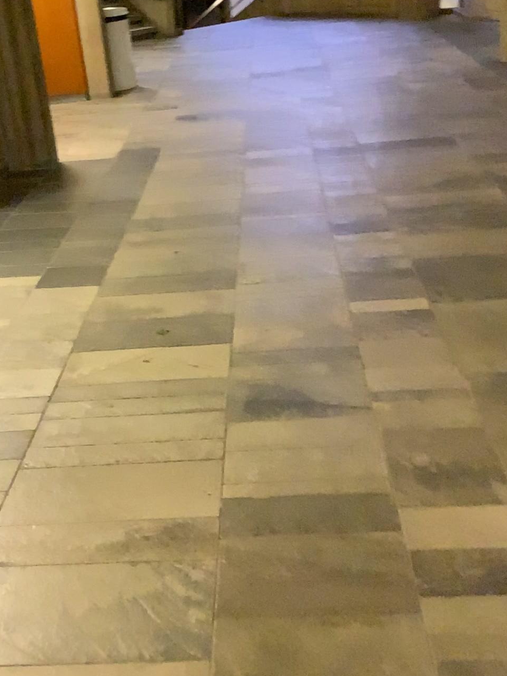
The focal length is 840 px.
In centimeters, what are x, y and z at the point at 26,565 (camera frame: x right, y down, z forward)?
(-56, 56, 208)

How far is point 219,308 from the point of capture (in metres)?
3.34

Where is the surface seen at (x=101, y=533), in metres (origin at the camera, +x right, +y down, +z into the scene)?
(-0.39, 0.50, 2.17)

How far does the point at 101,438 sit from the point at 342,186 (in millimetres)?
2559

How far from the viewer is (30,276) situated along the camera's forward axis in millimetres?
3779

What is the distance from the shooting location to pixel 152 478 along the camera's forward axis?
2375mm

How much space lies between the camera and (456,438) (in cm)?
245

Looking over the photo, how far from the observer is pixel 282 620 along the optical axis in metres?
1.88

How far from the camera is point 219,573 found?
2.02 meters

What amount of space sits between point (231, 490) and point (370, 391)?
64cm

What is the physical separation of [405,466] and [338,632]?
0.62 m

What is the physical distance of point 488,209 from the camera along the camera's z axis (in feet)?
13.6

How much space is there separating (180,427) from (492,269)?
1621 mm

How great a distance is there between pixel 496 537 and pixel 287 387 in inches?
35.3

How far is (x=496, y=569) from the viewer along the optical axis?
1978 millimetres

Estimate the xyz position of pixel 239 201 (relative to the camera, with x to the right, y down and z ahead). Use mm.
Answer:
(-74, -741, 4541)

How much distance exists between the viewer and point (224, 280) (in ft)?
11.8
